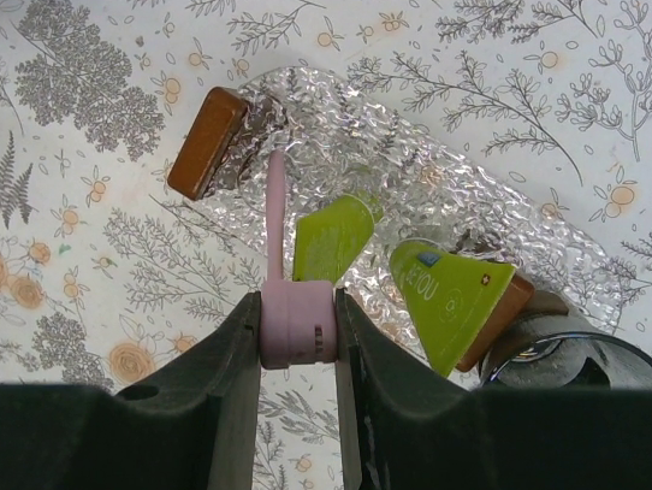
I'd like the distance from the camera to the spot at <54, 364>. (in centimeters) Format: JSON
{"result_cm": 39.2}
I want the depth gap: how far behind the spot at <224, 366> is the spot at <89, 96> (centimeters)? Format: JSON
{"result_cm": 24.2}
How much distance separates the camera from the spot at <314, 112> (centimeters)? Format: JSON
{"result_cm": 30.7}
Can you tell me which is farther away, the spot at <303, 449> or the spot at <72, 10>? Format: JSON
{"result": "spot at <303, 449>"}
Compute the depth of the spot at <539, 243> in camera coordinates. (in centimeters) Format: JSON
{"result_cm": 30.7}
